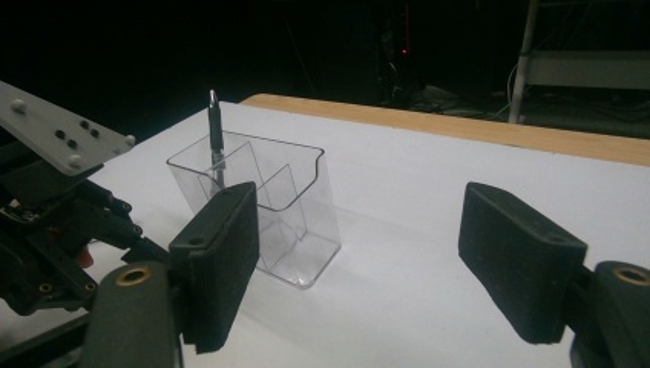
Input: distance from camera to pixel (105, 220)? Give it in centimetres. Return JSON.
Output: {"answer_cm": 23.6}
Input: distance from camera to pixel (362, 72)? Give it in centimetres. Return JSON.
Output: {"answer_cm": 159.2}
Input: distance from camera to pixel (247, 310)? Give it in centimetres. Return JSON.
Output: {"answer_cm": 26.7}
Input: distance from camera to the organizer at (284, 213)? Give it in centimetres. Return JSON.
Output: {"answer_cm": 22.6}
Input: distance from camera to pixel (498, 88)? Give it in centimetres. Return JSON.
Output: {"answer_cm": 167.4}
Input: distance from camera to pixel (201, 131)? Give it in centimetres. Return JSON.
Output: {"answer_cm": 59.0}
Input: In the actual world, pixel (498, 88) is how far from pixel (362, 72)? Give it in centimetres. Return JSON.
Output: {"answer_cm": 70.5}
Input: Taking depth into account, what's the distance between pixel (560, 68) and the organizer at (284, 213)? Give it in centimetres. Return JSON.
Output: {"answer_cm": 165.4}
